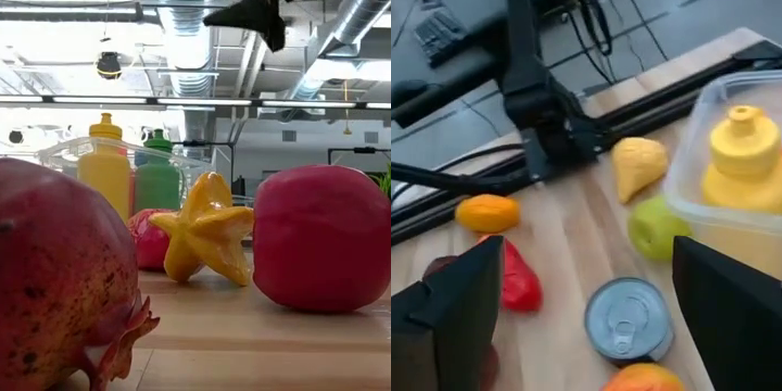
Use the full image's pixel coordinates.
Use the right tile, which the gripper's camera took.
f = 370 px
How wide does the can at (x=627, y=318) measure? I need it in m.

0.086m

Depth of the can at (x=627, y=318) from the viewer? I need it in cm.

36.8cm

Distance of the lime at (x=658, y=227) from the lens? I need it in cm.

39.4cm

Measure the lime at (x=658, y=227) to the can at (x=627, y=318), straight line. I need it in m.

0.099m

